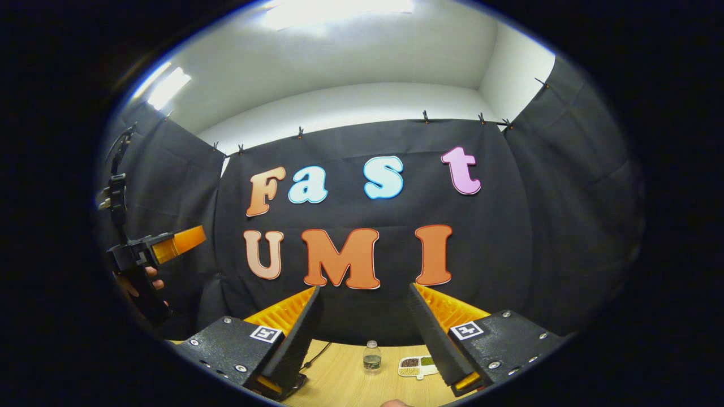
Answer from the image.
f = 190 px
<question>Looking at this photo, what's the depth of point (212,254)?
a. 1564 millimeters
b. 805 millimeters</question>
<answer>b</answer>
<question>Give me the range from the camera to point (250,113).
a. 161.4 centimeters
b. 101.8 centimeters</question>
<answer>a</answer>
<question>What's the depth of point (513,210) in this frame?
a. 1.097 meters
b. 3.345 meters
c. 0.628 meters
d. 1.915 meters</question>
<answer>c</answer>
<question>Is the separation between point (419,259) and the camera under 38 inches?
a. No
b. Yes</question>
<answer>b</answer>
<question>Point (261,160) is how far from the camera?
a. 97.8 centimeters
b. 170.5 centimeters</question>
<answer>a</answer>
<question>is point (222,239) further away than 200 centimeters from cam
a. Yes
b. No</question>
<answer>b</answer>
